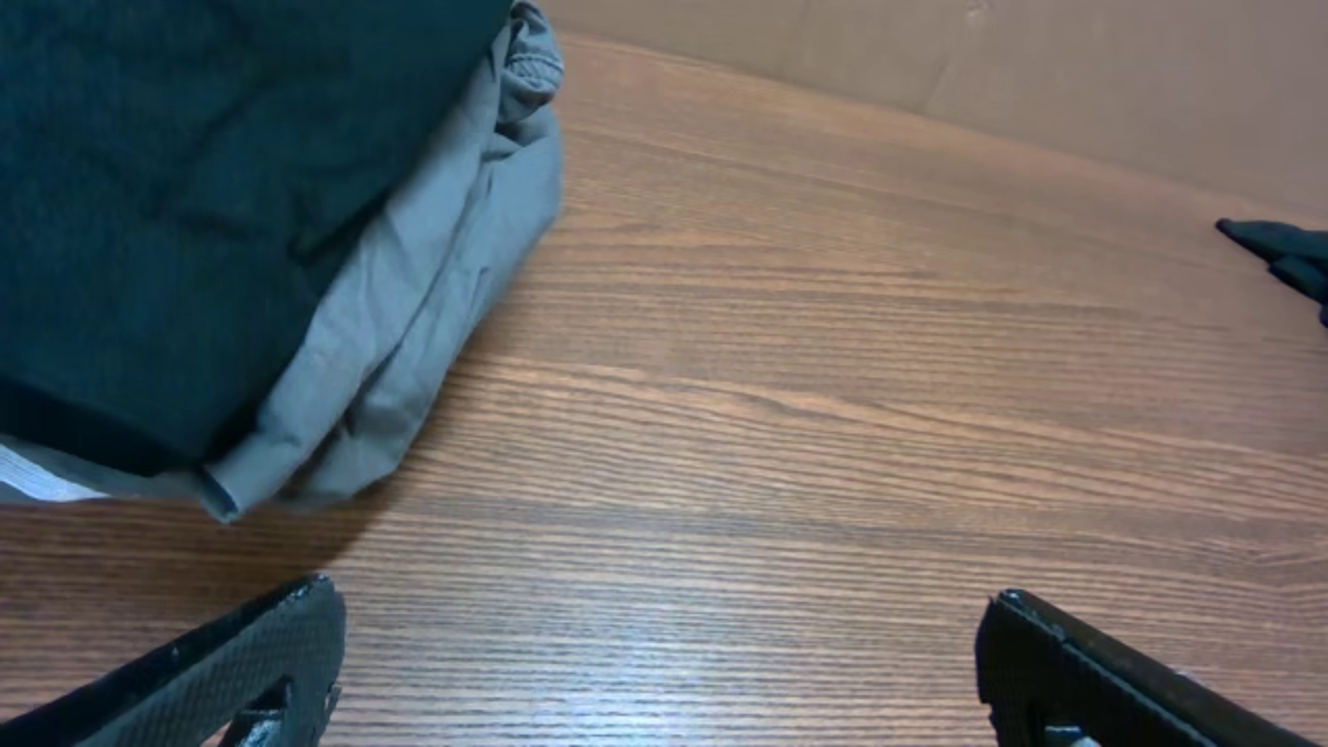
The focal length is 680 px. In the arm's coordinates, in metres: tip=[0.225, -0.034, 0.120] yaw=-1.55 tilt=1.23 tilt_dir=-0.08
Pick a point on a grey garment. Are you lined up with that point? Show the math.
Grey garment: pixel (467, 216)
Spot straight below the gripper: below the picture
Gap right in the picture ≈ -0.052 m
Gap up in the picture ≈ 0.142 m
Picture right, in the arm's axes = (cos(yaw), sin(yaw)) = (cos(-1.55), sin(-1.55)) = (0.021, -1.000)
Picture up, in the arm's axes = (-sin(yaw), cos(yaw)) = (1.000, 0.021)
Move = gap right * picture right + gap up * picture up = -0.052 * (0.021, -1.000) + 0.142 * (1.000, 0.021) = (0.141, 0.055) m
Target = tip + move = (0.225, -0.034) + (0.141, 0.055) = (0.366, 0.021) m
Distance to move = sqrt(0.141^2 + 0.055^2) = 0.151 m
Lined up (within 0.02 m)? 0.151 >= 0.02, so no
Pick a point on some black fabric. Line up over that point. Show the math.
Black fabric: pixel (218, 123)
Spot straight below the gripper: below the picture
Gap right in the picture ≈ -0.101 m
Gap up in the picture ≈ 0.099 m
Picture right, in the arm's axes = (cos(yaw), sin(yaw)) = (cos(-1.55), sin(-1.55)) = (0.021, -1.000)
Picture up, in the arm's axes = (-sin(yaw), cos(yaw)) = (1.000, 0.021)
Move = gap right * picture right + gap up * picture up = -0.101 * (0.021, -1.000) + 0.099 * (1.000, 0.021) = (0.097, 0.103) m
Target = tip + move = (0.225, -0.034) + (0.097, 0.103) = (0.322, 0.069) m
Distance to move = sqrt(0.097^2 + 0.103^2) = 0.141 m
Lined up to begin with (within 0.02 m)? 0.141 >= 0.02, so no
